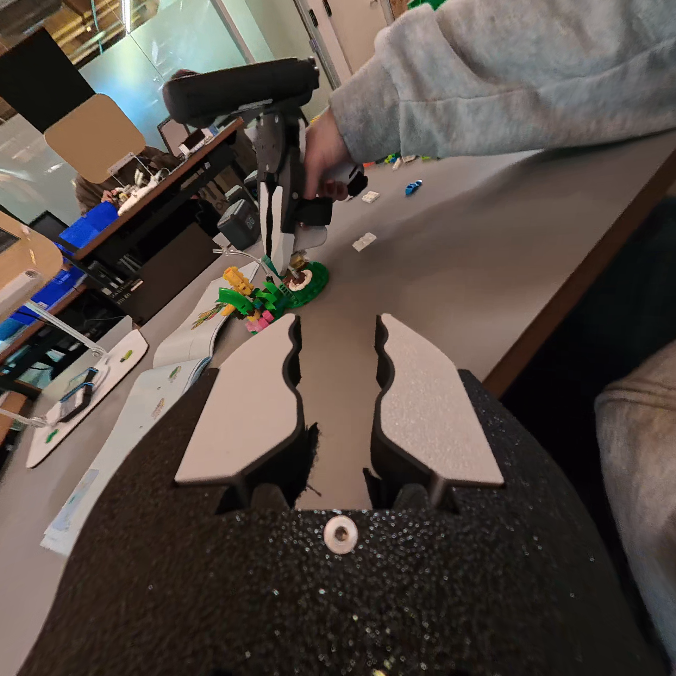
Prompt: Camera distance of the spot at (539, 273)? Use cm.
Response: About 18.0 centimeters from the camera.

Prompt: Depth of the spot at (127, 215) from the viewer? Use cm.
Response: Looks like 142.8 centimeters.

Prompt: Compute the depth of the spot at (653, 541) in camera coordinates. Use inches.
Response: Roughly 4.9 inches from the viewpoint.

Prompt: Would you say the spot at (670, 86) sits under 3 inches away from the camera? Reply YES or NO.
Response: NO

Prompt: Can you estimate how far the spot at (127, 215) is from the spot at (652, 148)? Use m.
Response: 1.838 meters

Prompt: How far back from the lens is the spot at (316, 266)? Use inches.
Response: 12.6 inches.

